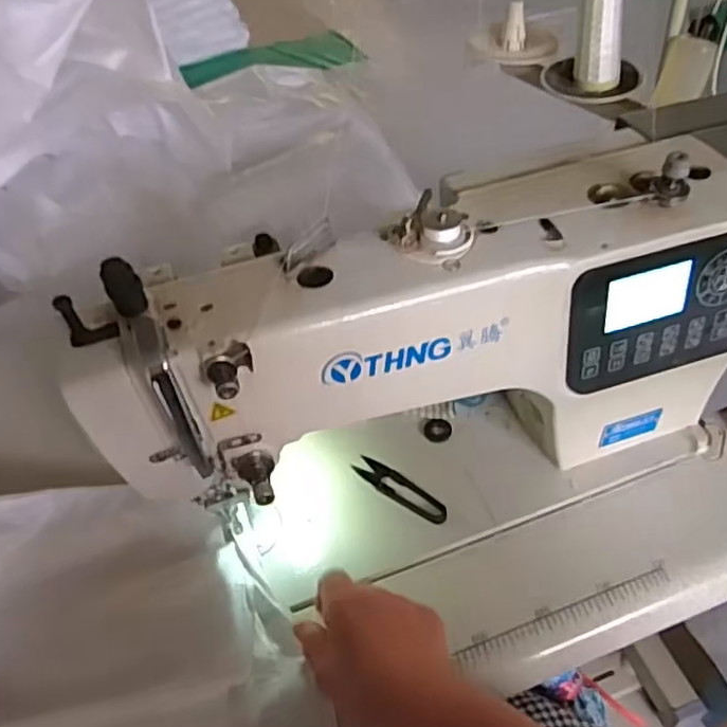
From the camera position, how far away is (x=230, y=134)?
1.42 meters

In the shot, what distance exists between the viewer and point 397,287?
0.42 metres

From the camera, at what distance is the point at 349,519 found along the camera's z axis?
1.876ft

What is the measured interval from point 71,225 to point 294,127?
572 mm

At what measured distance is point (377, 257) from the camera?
433mm

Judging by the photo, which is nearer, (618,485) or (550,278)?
(550,278)

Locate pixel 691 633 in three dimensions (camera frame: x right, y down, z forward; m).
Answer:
(0.512, 0.421, 0.979)

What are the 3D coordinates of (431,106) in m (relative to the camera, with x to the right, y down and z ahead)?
(0.260, -0.907, 2.544)

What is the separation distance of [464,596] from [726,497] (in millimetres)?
243

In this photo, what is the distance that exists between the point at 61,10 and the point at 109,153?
8.25 inches

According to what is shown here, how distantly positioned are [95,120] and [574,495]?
1.13 meters

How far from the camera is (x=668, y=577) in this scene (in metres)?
0.50

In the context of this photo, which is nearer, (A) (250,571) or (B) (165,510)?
(A) (250,571)

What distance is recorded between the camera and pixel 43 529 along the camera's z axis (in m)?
0.57

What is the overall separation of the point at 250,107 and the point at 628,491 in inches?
51.93

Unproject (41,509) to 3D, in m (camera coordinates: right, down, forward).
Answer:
(-0.254, 0.120, 0.570)

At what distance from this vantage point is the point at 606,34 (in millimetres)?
795

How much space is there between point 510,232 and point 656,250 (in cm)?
9.1

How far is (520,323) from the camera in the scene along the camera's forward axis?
1.435 feet

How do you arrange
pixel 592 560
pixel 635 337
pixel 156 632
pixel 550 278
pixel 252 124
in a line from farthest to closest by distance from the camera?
1. pixel 252 124
2. pixel 156 632
3. pixel 592 560
4. pixel 635 337
5. pixel 550 278

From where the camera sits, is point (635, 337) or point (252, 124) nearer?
point (635, 337)

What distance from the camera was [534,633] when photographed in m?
0.48

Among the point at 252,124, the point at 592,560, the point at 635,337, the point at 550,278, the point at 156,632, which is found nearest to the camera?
the point at 550,278
